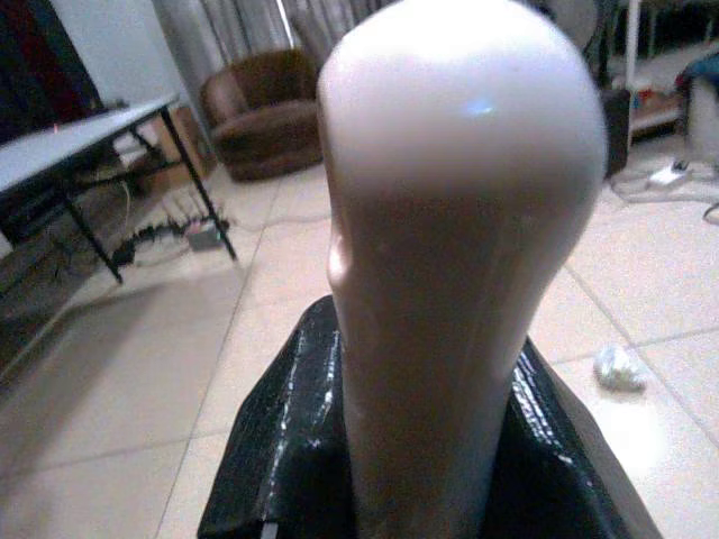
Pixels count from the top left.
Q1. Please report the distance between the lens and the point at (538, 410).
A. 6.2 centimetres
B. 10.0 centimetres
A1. A

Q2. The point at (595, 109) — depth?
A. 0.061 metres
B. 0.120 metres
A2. A

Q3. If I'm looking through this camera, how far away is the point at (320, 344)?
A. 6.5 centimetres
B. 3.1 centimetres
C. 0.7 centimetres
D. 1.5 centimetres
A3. A

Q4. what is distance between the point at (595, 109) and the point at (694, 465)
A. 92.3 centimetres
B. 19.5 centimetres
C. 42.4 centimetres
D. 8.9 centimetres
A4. A

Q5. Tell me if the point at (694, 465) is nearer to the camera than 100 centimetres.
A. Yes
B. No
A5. A

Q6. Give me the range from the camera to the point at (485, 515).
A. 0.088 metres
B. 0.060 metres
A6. B

